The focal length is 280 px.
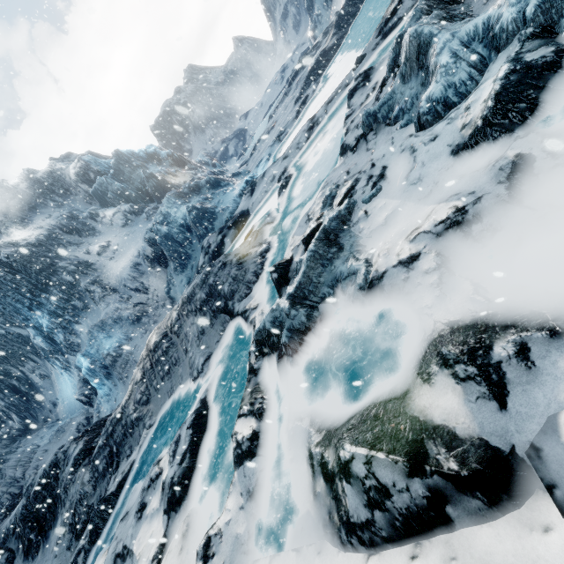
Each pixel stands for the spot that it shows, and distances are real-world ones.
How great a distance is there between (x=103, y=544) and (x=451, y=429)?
12759 mm

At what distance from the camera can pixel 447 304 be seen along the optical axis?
361cm

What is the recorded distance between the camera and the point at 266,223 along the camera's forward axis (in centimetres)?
1269

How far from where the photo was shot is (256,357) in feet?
21.9

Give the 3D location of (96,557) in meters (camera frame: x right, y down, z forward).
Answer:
(-6.25, 9.28, 9.51)

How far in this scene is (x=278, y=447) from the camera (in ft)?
16.5

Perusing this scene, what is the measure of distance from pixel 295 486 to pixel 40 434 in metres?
40.3

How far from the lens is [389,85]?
743 cm

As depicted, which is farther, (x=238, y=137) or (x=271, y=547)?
(x=238, y=137)

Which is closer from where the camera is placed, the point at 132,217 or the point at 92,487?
the point at 92,487

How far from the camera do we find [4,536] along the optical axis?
1527 cm

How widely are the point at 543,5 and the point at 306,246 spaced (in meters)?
5.51

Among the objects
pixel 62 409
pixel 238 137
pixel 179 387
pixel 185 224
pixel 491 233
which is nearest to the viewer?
pixel 491 233

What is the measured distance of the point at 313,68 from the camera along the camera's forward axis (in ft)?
76.4

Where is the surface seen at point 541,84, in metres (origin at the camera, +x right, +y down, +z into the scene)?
(3.64, -2.77, 3.95)

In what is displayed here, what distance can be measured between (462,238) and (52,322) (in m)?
36.2

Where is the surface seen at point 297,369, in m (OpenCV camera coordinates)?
(0.30, 1.73, 5.55)

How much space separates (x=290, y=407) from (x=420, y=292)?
3.03 meters

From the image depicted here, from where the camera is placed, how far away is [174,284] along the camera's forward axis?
2411 centimetres

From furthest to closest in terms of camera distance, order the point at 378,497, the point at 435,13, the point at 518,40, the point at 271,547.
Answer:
the point at 435,13 → the point at 518,40 → the point at 271,547 → the point at 378,497

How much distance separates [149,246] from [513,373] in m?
25.8

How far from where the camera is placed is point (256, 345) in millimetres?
6719
